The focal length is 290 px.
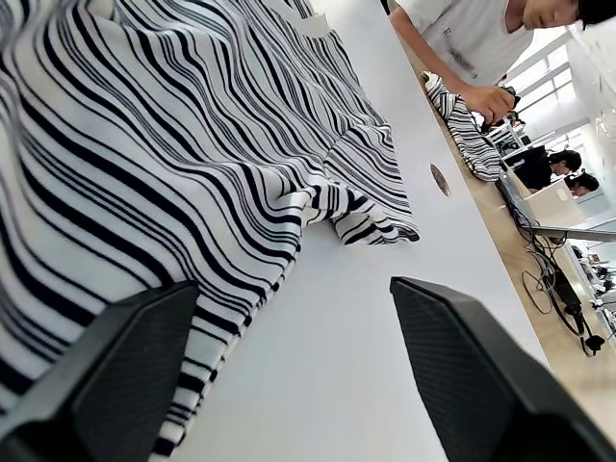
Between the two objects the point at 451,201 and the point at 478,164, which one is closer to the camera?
the point at 451,201

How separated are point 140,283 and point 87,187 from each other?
0.04 m

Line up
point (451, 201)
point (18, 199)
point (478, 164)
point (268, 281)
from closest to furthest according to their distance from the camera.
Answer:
point (18, 199) < point (268, 281) < point (451, 201) < point (478, 164)

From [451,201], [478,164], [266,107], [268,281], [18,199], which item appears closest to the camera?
[18,199]

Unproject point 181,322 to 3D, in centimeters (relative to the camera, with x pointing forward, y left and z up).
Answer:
(8.7, 3.7, -2.1)

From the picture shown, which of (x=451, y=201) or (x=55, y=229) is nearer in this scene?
(x=55, y=229)

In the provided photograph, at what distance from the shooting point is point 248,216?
131 mm

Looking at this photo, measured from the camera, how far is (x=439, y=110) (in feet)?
2.12

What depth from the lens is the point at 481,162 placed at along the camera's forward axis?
0.67 m

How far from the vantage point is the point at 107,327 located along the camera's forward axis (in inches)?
2.53

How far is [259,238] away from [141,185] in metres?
0.05

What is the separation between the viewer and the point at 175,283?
3.90 inches

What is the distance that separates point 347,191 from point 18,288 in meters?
0.14

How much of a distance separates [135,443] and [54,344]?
0.04 m

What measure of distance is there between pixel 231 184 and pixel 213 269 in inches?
1.56

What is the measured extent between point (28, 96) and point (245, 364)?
4.62 inches

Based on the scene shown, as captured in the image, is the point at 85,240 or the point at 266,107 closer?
the point at 85,240

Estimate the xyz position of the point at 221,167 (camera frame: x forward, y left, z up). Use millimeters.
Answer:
(129, 37, 38)

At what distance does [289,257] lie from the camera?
0.14m

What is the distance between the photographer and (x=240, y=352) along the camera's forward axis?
113mm

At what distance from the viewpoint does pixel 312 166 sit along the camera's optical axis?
0.610 ft

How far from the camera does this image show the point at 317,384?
13.2cm

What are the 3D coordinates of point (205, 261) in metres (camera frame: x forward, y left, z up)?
(0.111, 0.038, -0.003)
